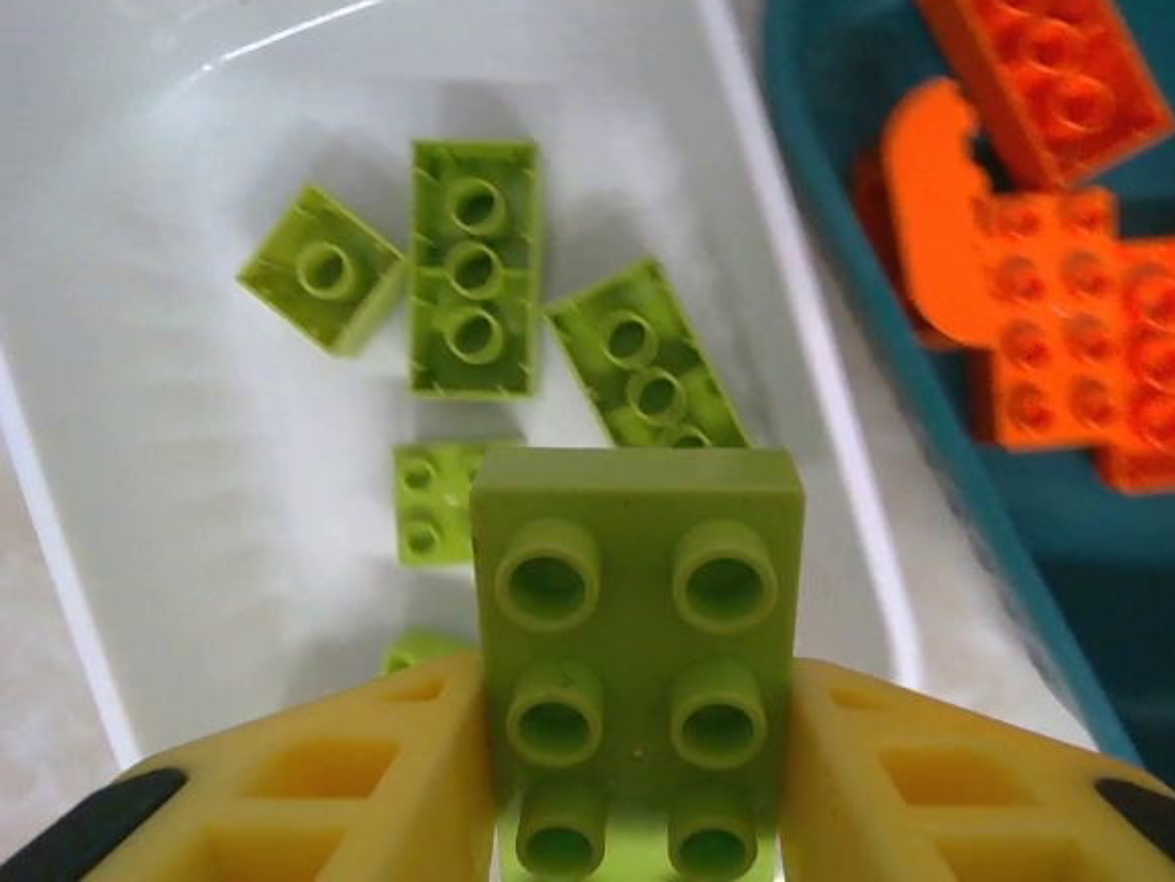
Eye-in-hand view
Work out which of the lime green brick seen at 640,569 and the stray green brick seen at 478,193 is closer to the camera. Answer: lime green brick
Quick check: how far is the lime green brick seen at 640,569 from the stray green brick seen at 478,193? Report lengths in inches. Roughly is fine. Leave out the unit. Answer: 6
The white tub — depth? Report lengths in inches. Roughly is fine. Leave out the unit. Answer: 8
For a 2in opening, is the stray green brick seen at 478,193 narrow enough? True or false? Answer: true
